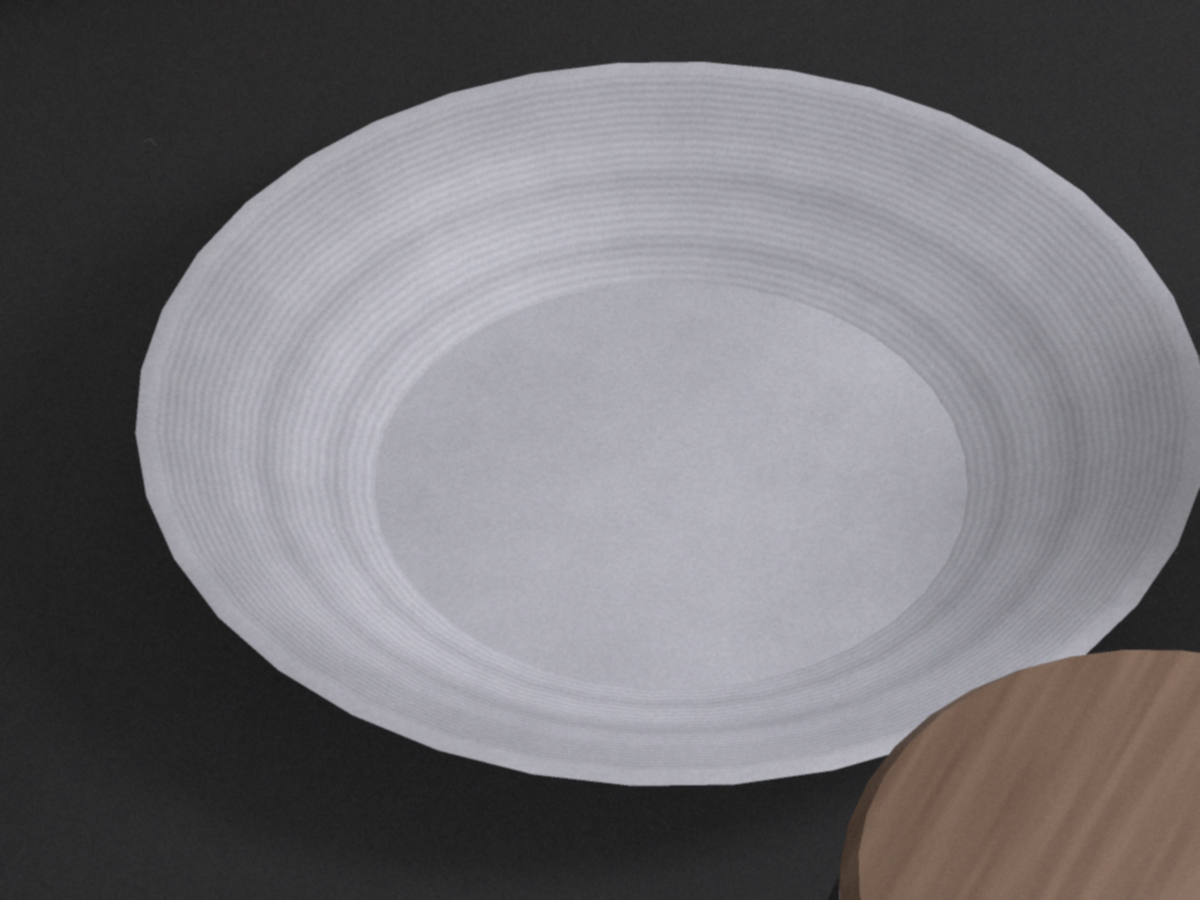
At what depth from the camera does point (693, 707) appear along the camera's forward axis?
2.347ft

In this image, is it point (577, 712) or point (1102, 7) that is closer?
point (577, 712)

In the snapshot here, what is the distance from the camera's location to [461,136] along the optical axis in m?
0.796

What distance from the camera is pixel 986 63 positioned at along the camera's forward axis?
84.0 centimetres

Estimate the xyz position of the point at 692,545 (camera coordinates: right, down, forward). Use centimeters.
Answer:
(1.4, 1.5, 74.6)

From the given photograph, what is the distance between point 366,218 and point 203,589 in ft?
0.310

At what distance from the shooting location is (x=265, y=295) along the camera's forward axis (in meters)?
0.771

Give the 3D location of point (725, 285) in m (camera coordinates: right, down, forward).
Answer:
(0.021, -0.027, 0.791)

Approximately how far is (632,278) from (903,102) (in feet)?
0.178

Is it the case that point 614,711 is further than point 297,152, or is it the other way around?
point 297,152

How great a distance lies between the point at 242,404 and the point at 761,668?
0.095 m

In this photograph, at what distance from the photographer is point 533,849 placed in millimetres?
705

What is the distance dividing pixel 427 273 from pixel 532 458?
0.043 m

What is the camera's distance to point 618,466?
0.759m

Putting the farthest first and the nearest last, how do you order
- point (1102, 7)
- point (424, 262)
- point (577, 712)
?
point (1102, 7), point (424, 262), point (577, 712)

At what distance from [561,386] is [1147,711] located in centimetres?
23.4

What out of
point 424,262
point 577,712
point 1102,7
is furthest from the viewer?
point 1102,7

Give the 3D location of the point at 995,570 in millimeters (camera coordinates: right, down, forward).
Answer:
(61, 18, 735)

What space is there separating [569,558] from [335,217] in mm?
78

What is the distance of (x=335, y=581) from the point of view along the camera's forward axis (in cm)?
73.2

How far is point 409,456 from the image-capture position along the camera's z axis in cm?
76.1

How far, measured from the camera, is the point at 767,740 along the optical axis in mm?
698
